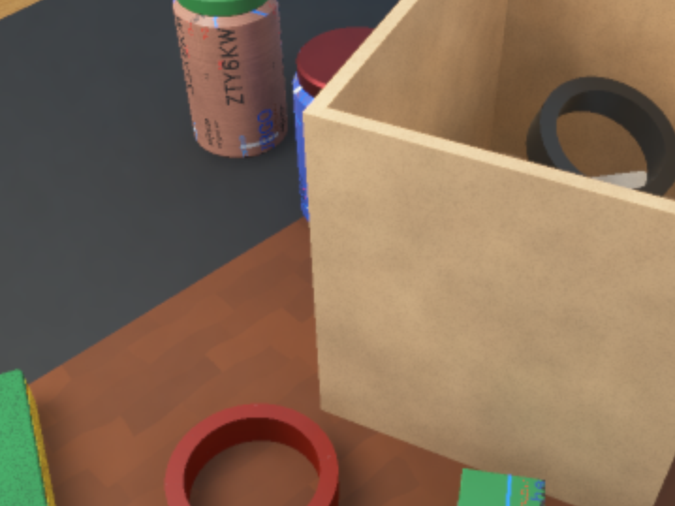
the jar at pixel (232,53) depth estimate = 67.3 cm.
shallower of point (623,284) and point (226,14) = Point (623,284).
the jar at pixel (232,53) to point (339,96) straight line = 27.4 cm.
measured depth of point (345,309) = 48.4 cm.
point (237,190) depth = 71.5 cm.
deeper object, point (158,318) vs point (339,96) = Point (158,318).
